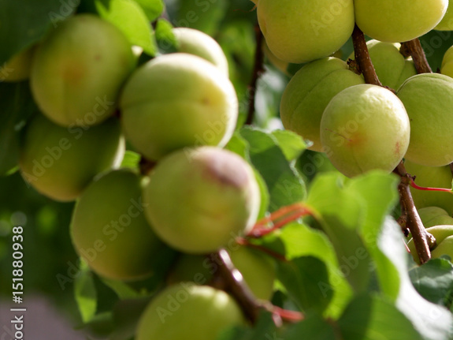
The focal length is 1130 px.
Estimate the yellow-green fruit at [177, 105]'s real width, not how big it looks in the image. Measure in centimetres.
3.8
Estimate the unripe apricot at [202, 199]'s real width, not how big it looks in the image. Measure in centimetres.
3.6
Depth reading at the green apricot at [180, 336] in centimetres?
35.4
